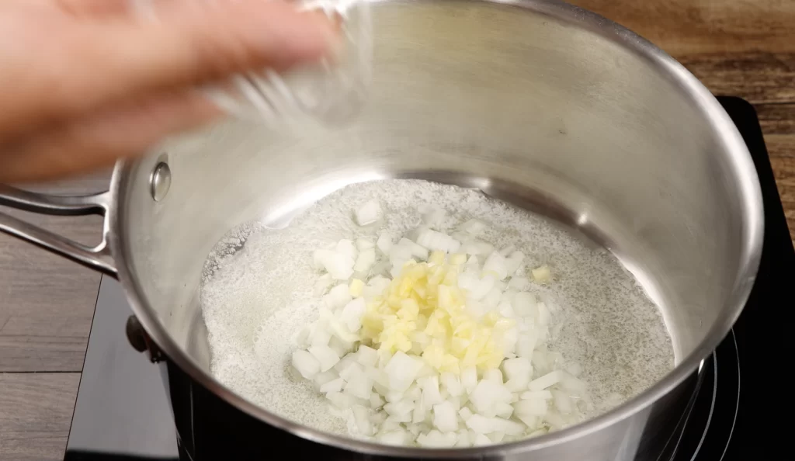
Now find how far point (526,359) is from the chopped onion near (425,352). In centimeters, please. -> Around 3.6 cm.
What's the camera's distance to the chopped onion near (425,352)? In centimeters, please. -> Around 35.7 cm.
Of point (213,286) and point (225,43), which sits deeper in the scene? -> Point (213,286).
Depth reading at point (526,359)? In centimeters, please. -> Around 36.9 cm.
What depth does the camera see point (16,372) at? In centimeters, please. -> Around 37.2 cm.
